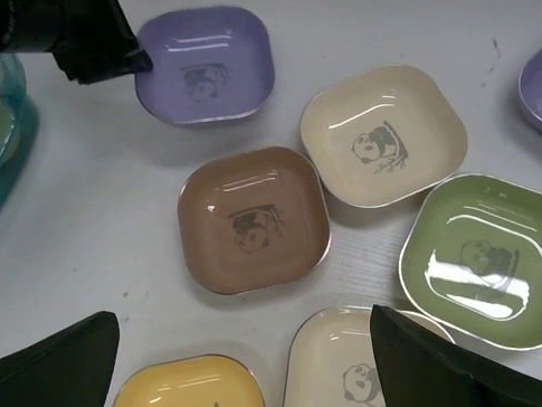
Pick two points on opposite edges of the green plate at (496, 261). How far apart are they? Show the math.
Real size ≈ 13.9 cm
Edge pixels: (468, 332), (525, 189)
Size in the image = √((525 - 468)² + (332 - 189)²) = 154 px
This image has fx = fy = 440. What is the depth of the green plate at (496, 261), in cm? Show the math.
Depth = focal length × real size / size in the image = 440 × 13.9 / 154 = 39.7 cm
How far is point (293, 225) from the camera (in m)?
0.45
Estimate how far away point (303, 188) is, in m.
0.45
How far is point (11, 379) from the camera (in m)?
0.09
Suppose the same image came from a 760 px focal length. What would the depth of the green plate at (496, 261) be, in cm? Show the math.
Depth = focal length × real size / size in the image = 760 × 13.9 / 154 = 68.6 cm
